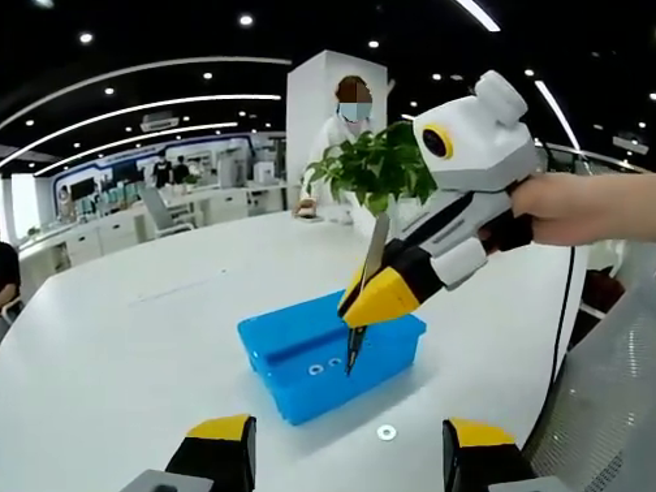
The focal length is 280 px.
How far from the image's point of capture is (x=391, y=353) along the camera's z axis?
0.795ft

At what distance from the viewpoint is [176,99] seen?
11.925 feet

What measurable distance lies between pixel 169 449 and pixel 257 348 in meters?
0.15

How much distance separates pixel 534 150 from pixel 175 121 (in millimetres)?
5530

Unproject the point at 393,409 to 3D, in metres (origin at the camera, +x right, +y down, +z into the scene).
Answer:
(0.060, 0.152, 0.218)

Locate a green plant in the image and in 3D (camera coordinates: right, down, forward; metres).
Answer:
(376, 163), at (0.121, -0.215, 0.677)

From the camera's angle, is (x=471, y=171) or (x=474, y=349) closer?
(x=471, y=171)

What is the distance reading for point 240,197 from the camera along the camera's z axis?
8.650ft

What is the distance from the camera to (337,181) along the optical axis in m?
0.77

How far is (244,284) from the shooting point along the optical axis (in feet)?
1.65

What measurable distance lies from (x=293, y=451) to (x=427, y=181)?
2.314 ft

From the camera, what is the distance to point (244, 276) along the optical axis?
0.54 metres

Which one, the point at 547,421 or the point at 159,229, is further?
the point at 159,229

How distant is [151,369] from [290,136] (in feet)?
11.40

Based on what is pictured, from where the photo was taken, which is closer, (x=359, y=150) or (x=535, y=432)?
(x=535, y=432)

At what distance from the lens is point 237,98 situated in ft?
13.69

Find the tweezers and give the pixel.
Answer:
[353, 345]

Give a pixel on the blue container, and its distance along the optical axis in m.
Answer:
[273,345], 0.298 m

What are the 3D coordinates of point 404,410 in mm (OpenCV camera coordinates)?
(70, 152, 215)

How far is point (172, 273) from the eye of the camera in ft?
1.89
